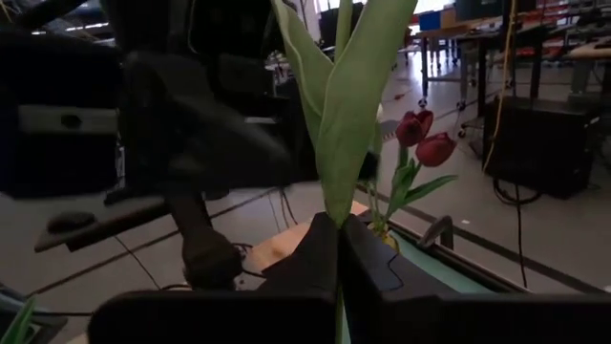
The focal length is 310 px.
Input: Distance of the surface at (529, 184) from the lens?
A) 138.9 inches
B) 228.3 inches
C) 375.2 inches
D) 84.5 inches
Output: D) 84.5 inches
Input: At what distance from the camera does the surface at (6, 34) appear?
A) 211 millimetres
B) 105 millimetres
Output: B) 105 millimetres
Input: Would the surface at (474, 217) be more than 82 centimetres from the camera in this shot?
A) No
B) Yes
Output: B) Yes
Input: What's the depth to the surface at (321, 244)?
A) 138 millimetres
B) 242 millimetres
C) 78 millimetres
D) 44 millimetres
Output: C) 78 millimetres
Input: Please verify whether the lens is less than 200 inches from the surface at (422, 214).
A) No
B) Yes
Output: B) Yes
